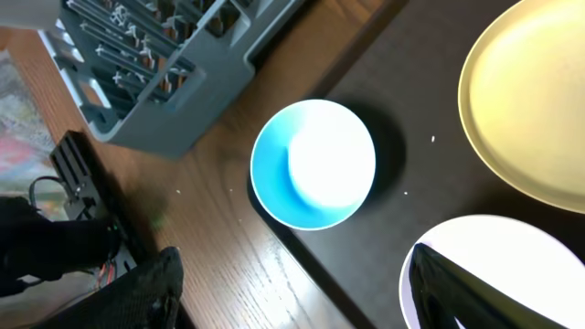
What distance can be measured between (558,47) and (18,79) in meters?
0.842

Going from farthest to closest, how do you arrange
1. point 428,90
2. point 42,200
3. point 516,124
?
point 42,200 > point 428,90 > point 516,124

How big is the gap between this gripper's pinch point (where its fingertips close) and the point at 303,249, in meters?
0.222

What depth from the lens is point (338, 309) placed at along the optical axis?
11.35 inches

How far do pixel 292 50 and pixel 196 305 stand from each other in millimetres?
325

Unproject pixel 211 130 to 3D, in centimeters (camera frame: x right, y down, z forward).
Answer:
(-10.0, -4.2, 37.8)

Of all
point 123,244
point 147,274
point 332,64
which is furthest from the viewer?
point 123,244

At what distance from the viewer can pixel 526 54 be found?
0.829 feet

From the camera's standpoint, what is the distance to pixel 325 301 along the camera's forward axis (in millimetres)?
295

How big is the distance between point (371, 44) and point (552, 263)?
0.242 metres

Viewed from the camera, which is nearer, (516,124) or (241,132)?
(516,124)

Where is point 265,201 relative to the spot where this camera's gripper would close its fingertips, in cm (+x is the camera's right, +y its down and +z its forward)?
(-2.3, 0.2, 18.8)

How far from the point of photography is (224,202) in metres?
0.357

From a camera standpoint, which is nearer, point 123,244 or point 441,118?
point 441,118

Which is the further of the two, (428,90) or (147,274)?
(428,90)

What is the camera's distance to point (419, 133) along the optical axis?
280 mm

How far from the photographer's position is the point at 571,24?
0.243m

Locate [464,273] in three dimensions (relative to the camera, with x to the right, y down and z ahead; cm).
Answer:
(4.0, 2.5, 6.8)

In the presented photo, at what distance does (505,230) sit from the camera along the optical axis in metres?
0.215

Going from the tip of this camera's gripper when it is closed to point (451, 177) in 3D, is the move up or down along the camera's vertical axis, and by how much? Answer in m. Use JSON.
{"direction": "up", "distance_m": 0.022}

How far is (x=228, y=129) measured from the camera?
1.207 feet

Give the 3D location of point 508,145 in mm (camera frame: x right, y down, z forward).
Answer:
(185, -15, 249)

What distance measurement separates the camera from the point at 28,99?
57.1 centimetres

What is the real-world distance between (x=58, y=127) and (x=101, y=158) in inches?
5.33

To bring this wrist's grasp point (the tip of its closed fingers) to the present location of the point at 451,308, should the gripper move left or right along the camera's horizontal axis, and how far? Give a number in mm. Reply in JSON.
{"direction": "right", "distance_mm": 36}

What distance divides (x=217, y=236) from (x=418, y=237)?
222 millimetres

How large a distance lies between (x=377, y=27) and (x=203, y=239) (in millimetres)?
313
